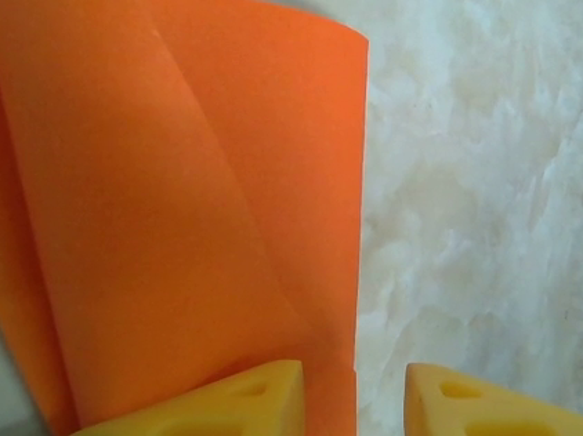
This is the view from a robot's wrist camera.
end effector lateral offset to the orange paper sheet at (140,140)	left: 30 millimeters
Aim at the orange paper sheet at (140,140) image vertical direction	up
the orange paper sheet at (140,140) z-depth	75 millimeters
